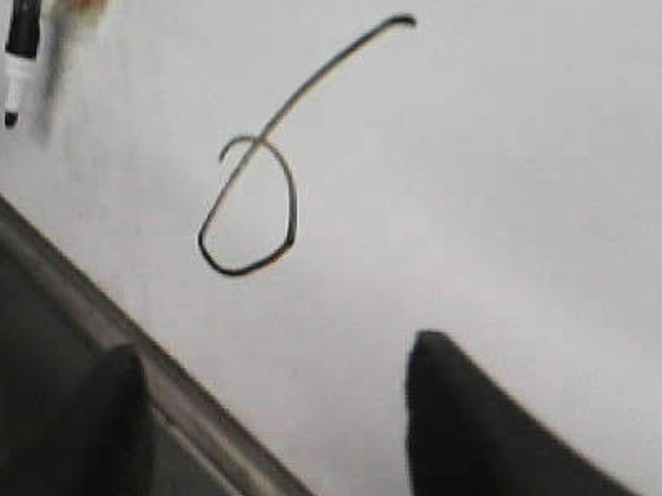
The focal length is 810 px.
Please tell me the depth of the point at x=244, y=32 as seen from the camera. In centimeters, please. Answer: About 27.8 cm
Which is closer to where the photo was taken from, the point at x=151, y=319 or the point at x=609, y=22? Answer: The point at x=609, y=22
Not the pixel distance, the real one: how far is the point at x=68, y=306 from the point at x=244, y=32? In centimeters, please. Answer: About 14.8 cm
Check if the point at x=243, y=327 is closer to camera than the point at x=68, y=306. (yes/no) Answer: Yes
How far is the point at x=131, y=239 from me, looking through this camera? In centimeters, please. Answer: About 32.6 cm
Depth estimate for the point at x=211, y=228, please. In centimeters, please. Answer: About 30.1 cm
